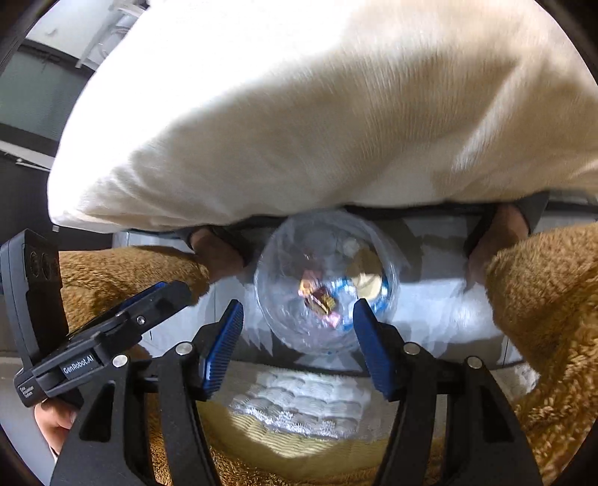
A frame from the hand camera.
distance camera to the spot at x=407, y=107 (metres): 0.08
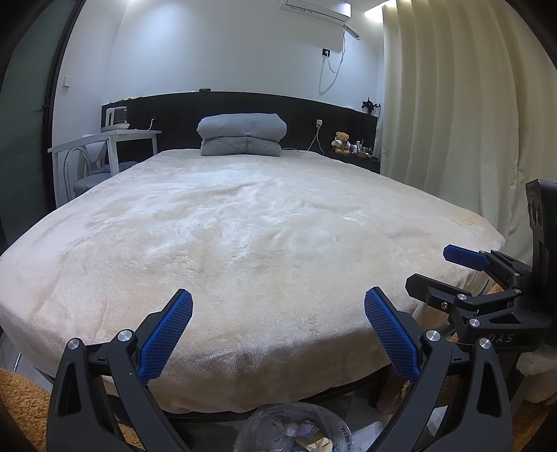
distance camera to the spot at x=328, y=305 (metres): 0.24
